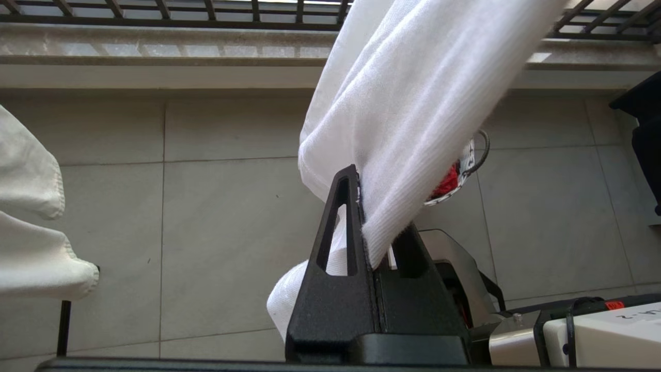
the surface at (544,344) distance from viewpoint: 34.4 centimetres.
